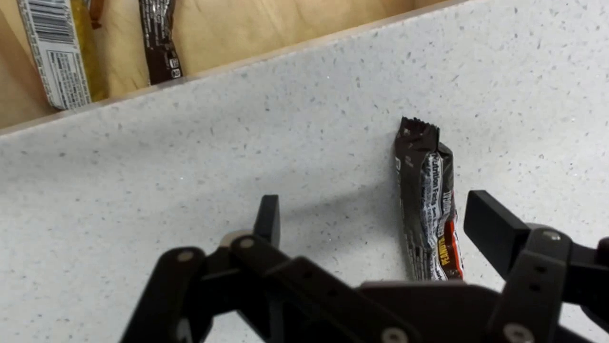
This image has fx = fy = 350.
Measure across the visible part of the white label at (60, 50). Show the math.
Real size ≈ 3.7 cm
Edges: (34, 56), (79, 46)
Apparent size = sqrt((79 - 34)^2 + (56 - 46)^2) = 46 px
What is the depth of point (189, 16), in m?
0.302
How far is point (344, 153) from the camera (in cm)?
20.3
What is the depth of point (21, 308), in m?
0.216
